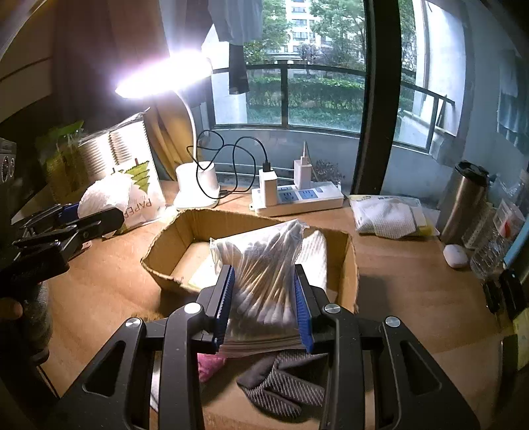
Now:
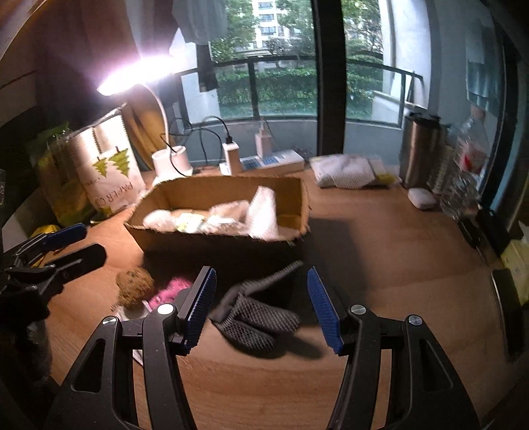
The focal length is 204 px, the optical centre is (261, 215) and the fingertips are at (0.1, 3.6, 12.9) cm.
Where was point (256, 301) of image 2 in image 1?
[290, 376]
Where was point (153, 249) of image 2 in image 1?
[172, 290]
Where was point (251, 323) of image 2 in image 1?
[281, 395]
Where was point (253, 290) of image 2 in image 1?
[288, 365]
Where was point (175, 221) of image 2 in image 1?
[201, 265]
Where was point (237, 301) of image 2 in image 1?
[270, 373]
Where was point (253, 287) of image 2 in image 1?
[288, 362]
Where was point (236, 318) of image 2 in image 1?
[266, 389]
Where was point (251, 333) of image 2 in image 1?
[280, 403]
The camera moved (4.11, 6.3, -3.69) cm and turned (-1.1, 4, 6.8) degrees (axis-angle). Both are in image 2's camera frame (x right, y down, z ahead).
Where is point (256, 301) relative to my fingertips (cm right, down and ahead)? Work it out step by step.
In image 1: (290, 376)
Lens distortion: too large to triangulate
Depth: about 19.8 cm
Right of the camera: about -0.5 cm
Down from the camera: about 8.9 cm
From the fingertips = (right, down, depth) - fingertips = (-0.5, 8.9, 19.8) - (0.1, 3.6, 12.9) = (-0.6, 5.3, 6.9) cm
Between the fingers? no
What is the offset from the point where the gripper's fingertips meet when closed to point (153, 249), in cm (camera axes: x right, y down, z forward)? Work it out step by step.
In image 1: (172, 290)
Lens distortion: too large to triangulate
Depth: about 28.4 cm
Right of the camera: about -16.9 cm
Down from the camera: about 5.2 cm
From the fingertips = (right, down, depth) - fingertips = (-16.9, 5.2, 28.4) - (0.1, 3.6, 12.9) = (-17.0, 1.6, 15.5) cm
Between the fingers? no
